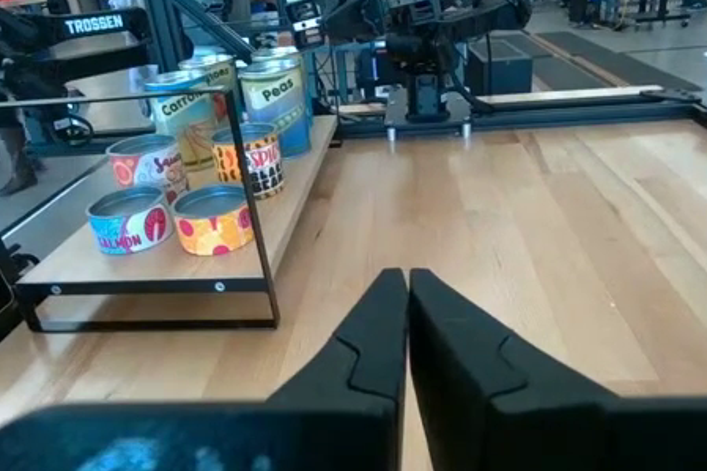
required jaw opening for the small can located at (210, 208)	5.7 cm
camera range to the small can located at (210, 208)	40.1 cm
